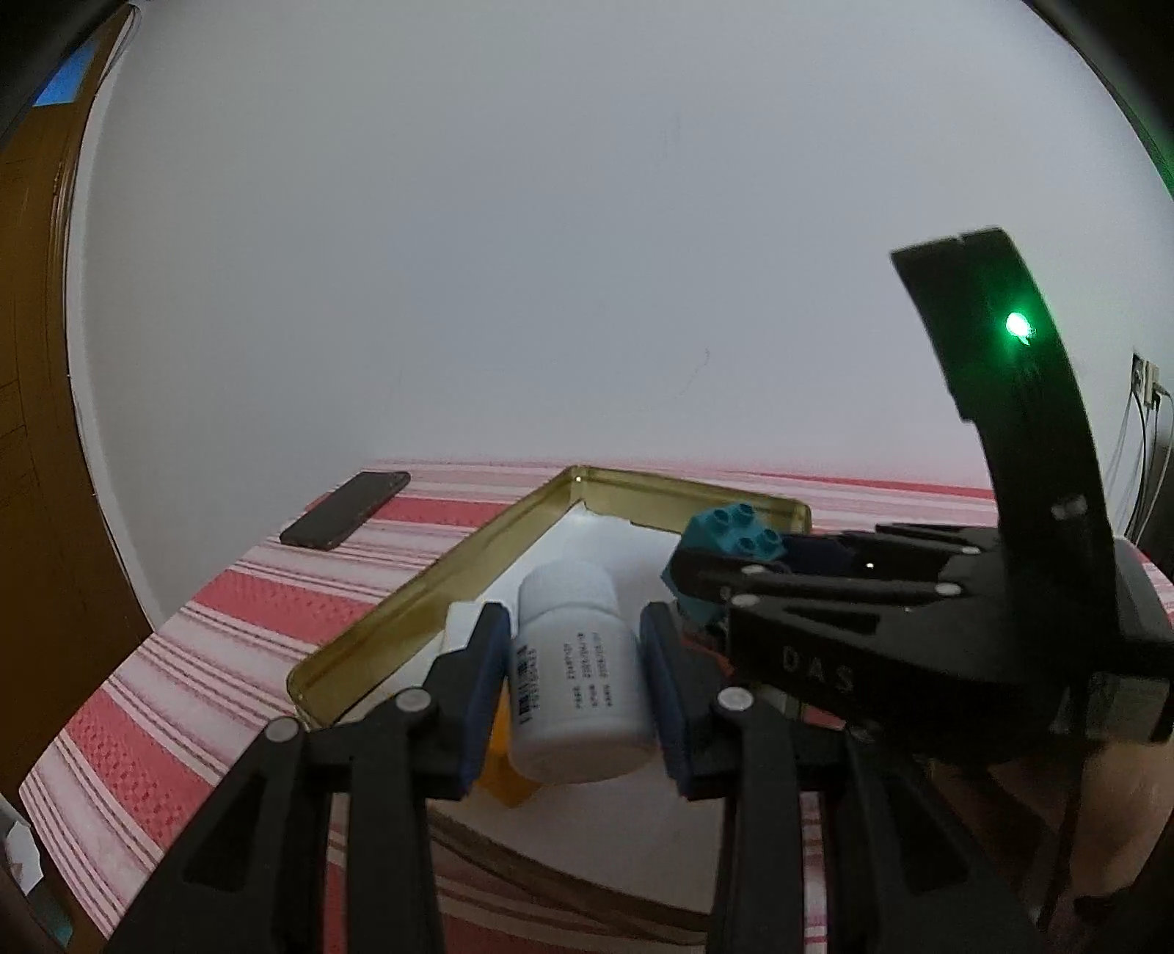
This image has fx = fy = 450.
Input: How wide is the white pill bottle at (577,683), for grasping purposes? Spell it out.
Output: Three centimetres
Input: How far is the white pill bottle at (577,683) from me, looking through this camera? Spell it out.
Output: Nine centimetres
